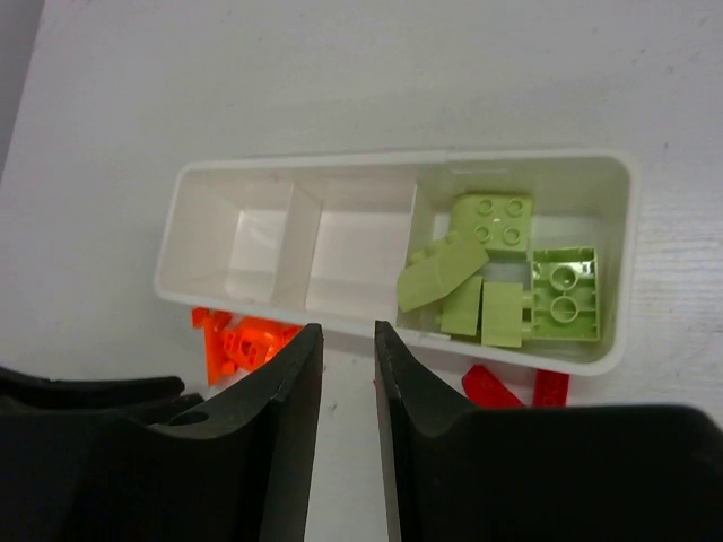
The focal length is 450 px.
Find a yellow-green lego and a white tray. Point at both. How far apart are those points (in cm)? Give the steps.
Yellow-green lego: pixel (498, 217), depth: about 24.5 cm
White tray: pixel (299, 239), depth: about 30.3 cm
Offset in the image plane: about 11.8 cm
Depth offset = 30.3 - 24.5 = 5.8 cm
Straight-line distance = sqrt(offset in the image plane^2 + depth offset^2) = sqrt(11.8^2 + 5.8^2) = 13.1 cm
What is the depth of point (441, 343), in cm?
21.0
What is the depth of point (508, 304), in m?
0.220
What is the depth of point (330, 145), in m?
0.338
